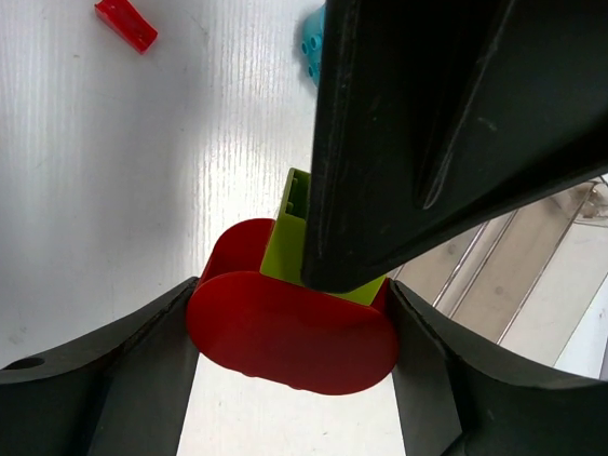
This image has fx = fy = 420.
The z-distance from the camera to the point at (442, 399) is 8.4 centimetres.
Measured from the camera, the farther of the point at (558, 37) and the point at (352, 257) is the point at (352, 257).
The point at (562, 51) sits 6.7 centimetres from the camera.
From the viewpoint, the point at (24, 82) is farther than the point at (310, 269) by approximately 14.7 centimetres.
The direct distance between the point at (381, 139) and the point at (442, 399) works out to 5.3 centimetres.
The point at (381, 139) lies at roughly 8.0 centimetres from the camera.
